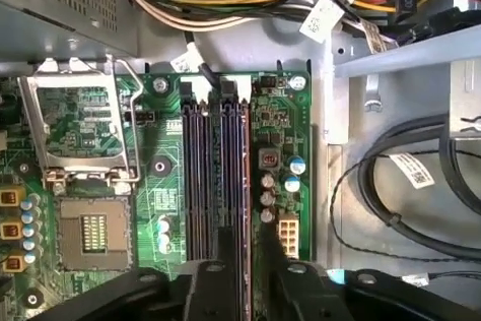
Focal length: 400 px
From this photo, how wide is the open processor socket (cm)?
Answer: 3.8
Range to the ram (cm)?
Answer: 20.3
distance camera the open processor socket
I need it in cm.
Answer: 22.0
